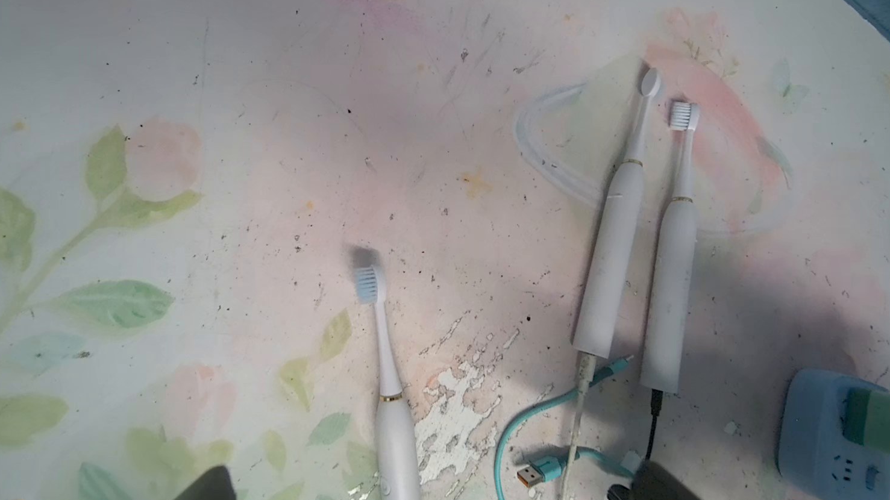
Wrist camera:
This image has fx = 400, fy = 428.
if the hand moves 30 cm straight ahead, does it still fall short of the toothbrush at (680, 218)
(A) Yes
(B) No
B
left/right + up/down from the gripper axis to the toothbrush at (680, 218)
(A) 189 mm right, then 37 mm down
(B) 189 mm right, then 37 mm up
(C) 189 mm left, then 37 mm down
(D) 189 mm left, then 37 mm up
A
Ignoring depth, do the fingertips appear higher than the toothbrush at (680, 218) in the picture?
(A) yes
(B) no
B
